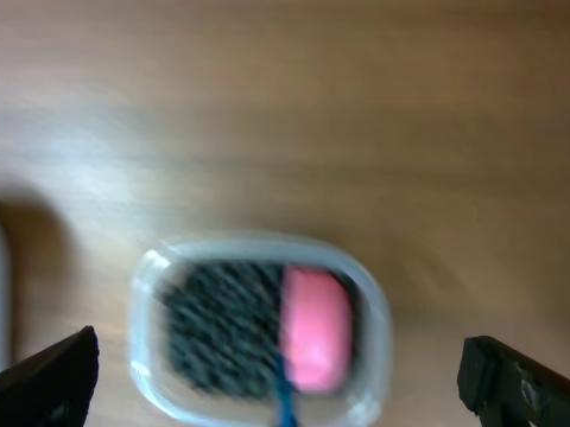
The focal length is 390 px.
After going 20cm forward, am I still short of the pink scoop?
No.
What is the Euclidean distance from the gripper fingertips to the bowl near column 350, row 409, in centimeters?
16.5
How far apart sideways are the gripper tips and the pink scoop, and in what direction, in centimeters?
right 1.7
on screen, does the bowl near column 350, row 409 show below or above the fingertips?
Below.
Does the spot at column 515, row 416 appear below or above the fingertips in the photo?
Below.
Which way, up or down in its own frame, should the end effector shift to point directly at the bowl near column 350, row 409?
down
